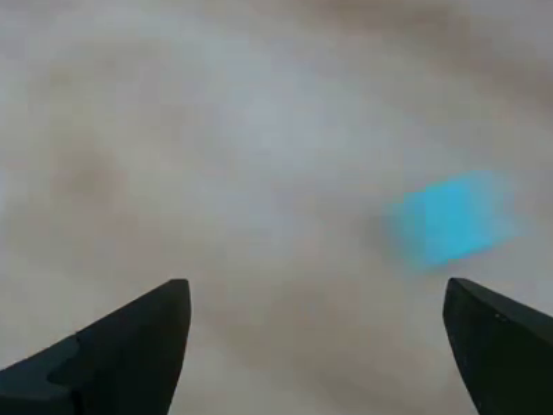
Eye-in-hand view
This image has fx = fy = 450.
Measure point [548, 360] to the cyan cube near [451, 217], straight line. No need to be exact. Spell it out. four inches
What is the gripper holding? The gripper isn't holding anything; its fingers are open and empty.
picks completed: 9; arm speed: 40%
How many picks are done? 9 picks have been completed.
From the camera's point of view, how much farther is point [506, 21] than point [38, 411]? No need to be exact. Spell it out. six inches
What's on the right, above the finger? A blurry light-blue block
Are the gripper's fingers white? No, the gripper's fingers are black.
